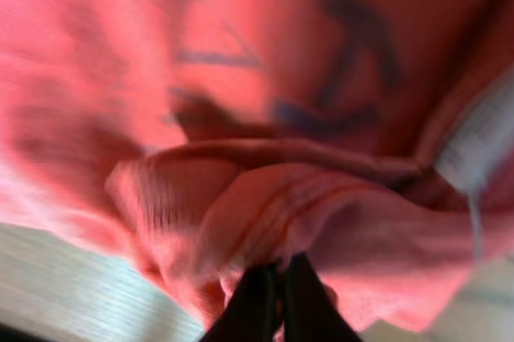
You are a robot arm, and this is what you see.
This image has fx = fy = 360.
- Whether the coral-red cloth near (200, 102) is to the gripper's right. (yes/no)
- No
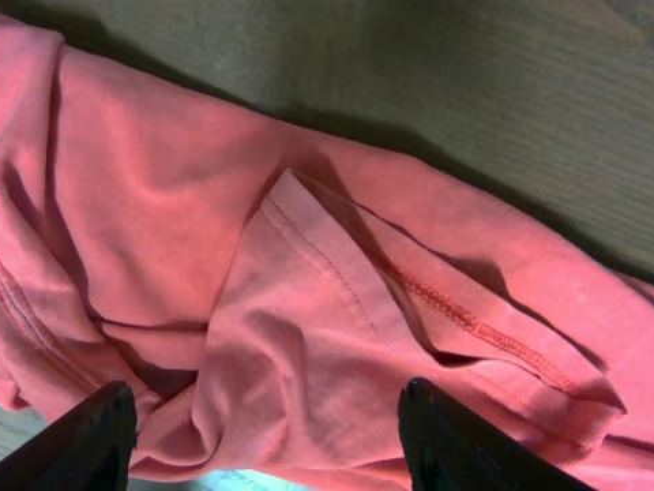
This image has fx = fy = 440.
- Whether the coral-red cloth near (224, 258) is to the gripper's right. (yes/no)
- No
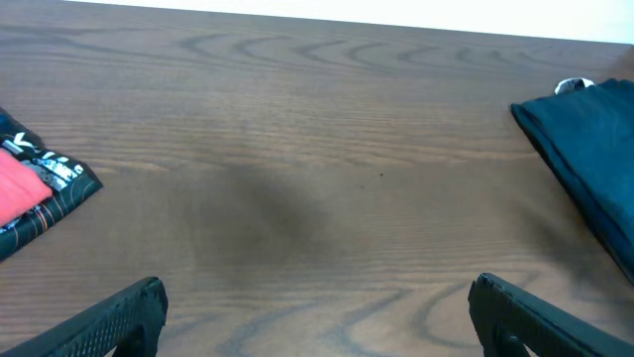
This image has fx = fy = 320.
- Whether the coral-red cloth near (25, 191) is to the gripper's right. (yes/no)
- No
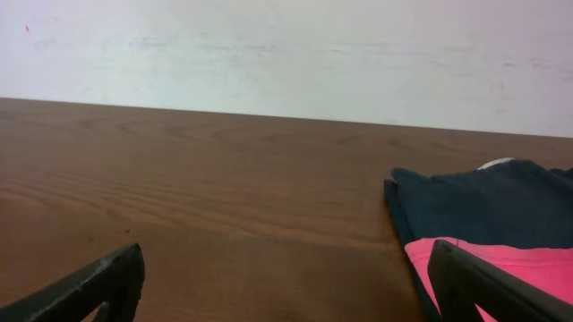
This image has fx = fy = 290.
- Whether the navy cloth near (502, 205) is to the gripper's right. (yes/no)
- Yes
